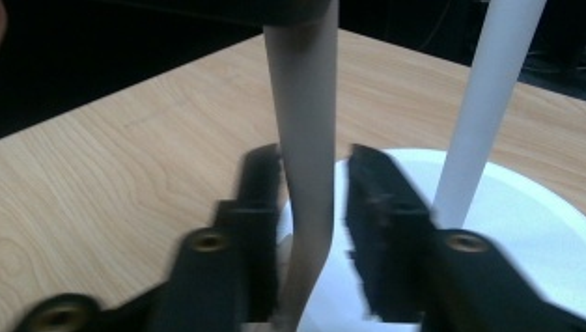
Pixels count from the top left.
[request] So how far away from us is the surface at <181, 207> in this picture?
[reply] Close to 31.2 cm.
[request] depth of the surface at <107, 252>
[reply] About 27.9 cm.
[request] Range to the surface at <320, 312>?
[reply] Roughly 22.8 cm.
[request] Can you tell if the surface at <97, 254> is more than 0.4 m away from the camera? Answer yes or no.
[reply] No
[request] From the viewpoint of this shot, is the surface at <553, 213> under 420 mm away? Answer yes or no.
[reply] Yes
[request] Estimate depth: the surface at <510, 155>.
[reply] It's roughly 34.7 cm from the lens.
